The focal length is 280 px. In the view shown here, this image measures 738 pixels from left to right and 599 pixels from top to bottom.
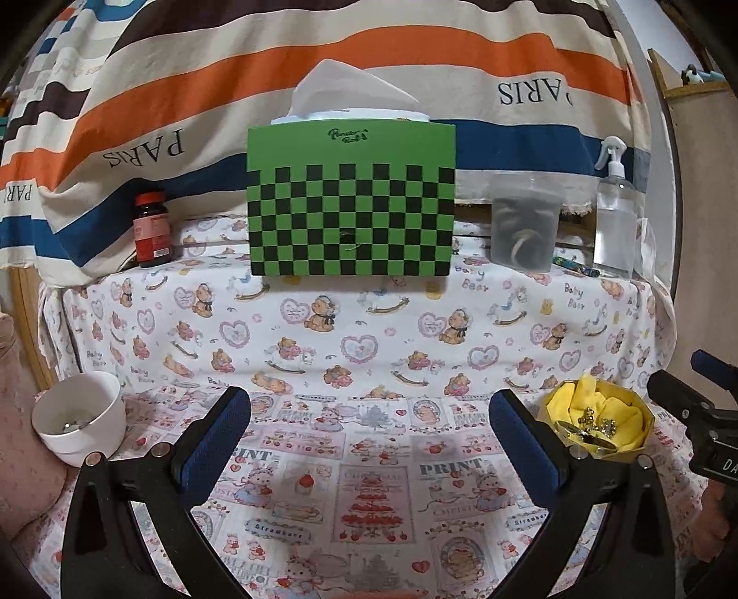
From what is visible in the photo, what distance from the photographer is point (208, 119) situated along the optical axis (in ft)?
0.81

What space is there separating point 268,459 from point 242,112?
37.7cm

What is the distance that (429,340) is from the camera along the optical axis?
275 mm

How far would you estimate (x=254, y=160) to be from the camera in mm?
199

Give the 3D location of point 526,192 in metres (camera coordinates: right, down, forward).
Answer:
(0.164, -0.118, 0.241)

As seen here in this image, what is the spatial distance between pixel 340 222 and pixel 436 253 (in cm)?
8.2

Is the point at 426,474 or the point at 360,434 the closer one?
the point at 426,474

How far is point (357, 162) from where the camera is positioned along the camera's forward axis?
0.661 ft

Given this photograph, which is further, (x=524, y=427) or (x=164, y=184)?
(x=164, y=184)

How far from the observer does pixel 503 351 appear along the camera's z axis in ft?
0.92

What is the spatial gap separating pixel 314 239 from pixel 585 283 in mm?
297

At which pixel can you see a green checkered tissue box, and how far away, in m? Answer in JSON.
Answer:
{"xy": [350, 202], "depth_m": 0.213}

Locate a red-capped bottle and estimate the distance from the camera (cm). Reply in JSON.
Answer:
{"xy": [151, 227], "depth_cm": 28.3}

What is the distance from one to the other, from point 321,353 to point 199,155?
0.29 meters

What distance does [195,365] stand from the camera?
0.29 meters

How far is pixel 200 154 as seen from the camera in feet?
0.89

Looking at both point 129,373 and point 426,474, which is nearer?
point 426,474

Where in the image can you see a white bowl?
(80, 417)

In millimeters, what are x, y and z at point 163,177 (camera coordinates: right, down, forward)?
(-264, -168, 267)

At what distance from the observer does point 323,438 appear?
0.762 feet
